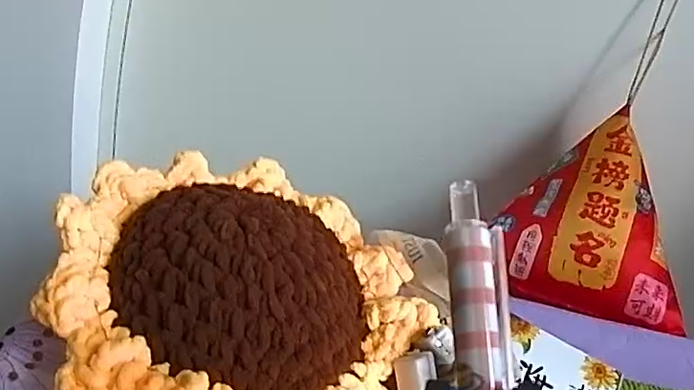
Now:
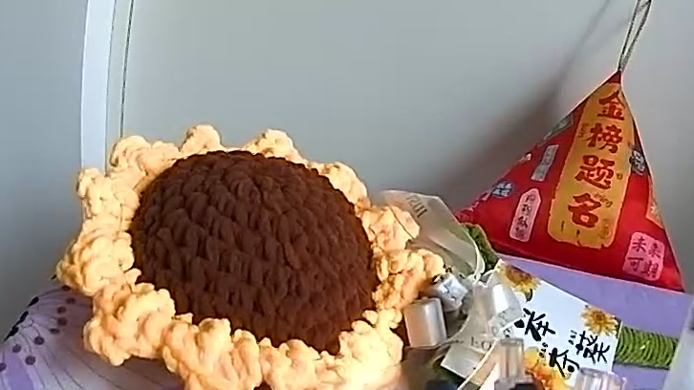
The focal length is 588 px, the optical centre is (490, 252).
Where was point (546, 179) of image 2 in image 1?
[548, 215]
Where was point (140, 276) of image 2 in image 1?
[117, 319]
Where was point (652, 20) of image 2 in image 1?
[664, 51]
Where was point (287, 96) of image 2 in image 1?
[284, 115]
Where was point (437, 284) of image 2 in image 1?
[430, 336]
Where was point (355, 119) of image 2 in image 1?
[353, 143]
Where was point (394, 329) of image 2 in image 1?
[383, 382]
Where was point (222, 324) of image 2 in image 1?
[200, 378]
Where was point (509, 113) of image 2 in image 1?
[512, 142]
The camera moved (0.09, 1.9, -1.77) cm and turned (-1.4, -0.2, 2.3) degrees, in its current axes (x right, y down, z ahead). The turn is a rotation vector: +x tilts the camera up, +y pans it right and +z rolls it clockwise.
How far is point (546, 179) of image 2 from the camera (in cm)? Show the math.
Match in image 1: (548, 215)
Lens distortion: small
Corrected for the turn = (548, 215) rotated by (1.4, 0.2, -2.3) degrees = (548, 198)
Disparity in y = 198 - 179 = 19 px
Pixels from centre = 198 - 252 = -54 px
Depth = (focal length * move down - pixels from centre * move ahead) / disparity = (588 * 1.9 - (-54) * (-1.77)) / 19 = (1117.2 - 95.58) / 19 = 1021.62 / 19 = 53.8 cm
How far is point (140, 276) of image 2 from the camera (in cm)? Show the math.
Match in image 1: (117, 319)
Lens distortion: too large to triangulate
Estimated depth: about 23.7 cm
